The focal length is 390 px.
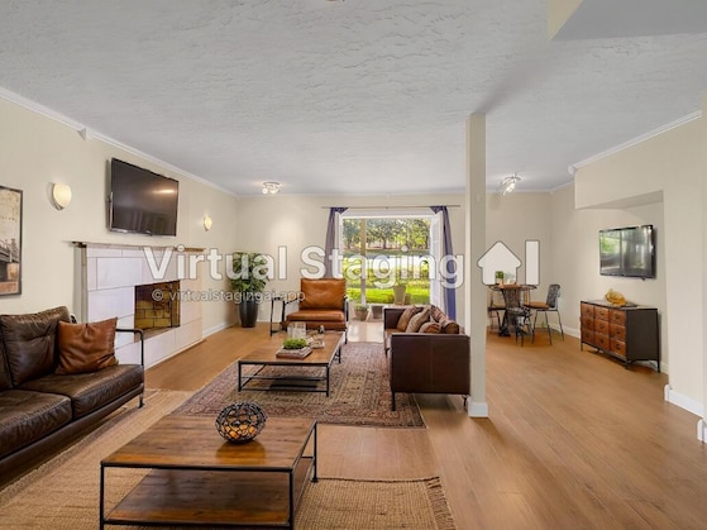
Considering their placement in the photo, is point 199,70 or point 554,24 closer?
point 554,24

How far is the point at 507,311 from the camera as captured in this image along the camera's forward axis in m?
6.44

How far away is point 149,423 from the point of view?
3022 mm

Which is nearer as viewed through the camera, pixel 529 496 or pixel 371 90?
pixel 529 496

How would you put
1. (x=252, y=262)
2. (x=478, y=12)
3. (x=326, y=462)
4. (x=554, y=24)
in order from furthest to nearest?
(x=252, y=262) → (x=326, y=462) → (x=478, y=12) → (x=554, y=24)

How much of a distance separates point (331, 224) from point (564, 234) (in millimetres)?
4057

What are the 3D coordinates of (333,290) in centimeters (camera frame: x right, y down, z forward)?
(-34, 41, 645)

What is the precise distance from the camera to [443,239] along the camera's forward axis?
288 inches

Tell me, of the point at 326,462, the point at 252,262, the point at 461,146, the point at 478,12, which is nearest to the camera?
the point at 478,12

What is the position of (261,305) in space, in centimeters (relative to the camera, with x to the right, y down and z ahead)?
(-180, 78, 759)

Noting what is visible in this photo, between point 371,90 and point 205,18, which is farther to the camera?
point 371,90

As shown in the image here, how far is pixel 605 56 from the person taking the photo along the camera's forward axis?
2.47m

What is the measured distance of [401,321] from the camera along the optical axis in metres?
4.79

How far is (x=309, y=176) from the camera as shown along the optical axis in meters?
5.98

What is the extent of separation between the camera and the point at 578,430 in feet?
9.94

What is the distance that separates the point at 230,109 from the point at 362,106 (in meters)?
1.12

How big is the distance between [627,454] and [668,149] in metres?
2.78

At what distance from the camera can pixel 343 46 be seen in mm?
2327

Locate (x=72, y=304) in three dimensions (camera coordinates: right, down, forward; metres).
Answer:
(-2.63, 0.37, 3.61)

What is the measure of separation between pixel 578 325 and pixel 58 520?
681 centimetres

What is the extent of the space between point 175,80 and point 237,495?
2661 mm

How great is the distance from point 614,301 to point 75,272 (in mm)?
6124

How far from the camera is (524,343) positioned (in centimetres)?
601
